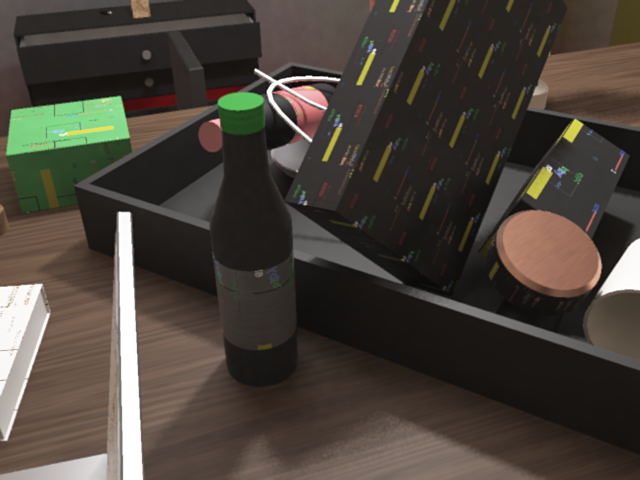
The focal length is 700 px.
Is the bottle at pixel (253, 252) further back in the scene than the box at pixel (63, 149)? Nope.
depth of the can at pixel (542, 262)
Use inches. Number only. 21.2
How far is the spot at (214, 431) from where the picture was taken (inches)? Number only. 20.6
I want to know how far the spot at (398, 226) is from the camera. Use inches. Number only. 22.0
distance camera the spot at (217, 135)
Use inches. Number only. 26.6
Can you tell how far the spot at (577, 204) is from the camera (inches)? Number only. 24.9
depth from camera for the spot at (455, 219)
Use inches. Number only. 24.0
If I'm looking through this camera, how far away is the spot at (589, 205) (inches)? Number only. 25.1
